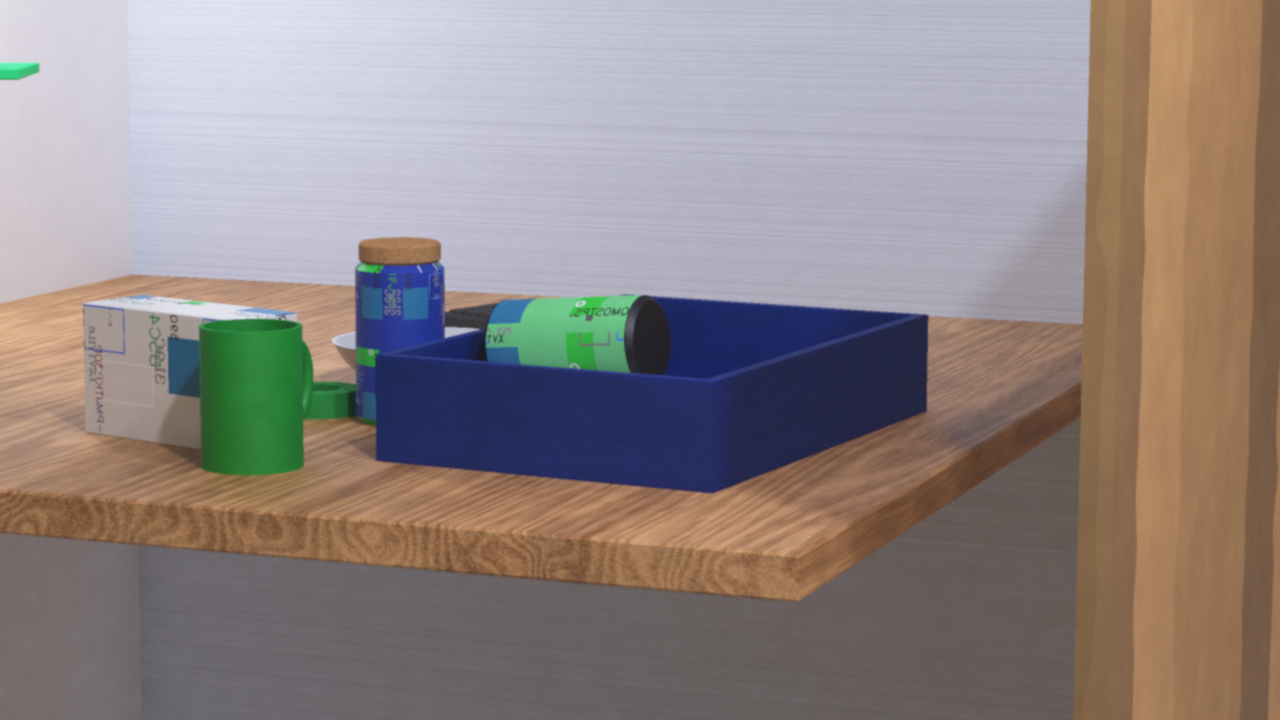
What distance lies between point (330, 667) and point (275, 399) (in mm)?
1143

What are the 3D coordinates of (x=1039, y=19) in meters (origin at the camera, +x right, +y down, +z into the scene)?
(0.365, -0.311, 2.925)

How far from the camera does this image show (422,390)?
2.211m

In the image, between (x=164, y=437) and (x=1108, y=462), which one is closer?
(x=1108, y=462)

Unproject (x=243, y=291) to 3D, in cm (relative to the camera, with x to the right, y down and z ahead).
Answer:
(-39.2, -6.8, 316.7)

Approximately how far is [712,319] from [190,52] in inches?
36.70

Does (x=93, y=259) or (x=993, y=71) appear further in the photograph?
(x=93, y=259)

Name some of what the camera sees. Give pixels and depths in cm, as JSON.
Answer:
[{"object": "mug", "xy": [253, 396], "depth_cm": 217.2}, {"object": "can", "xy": [581, 333], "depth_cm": 225.9}]

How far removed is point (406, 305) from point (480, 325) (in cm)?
51.5

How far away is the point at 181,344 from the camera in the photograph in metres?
2.276

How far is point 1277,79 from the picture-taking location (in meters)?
2.270

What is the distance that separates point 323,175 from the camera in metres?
3.210

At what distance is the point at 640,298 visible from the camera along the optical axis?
7.419ft

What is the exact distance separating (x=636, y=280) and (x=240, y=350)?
38.40 inches

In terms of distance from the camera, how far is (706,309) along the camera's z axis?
2519mm

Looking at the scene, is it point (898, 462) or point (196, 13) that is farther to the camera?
point (196, 13)

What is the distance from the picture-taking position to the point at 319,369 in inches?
104.65

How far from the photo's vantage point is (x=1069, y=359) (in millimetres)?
2728
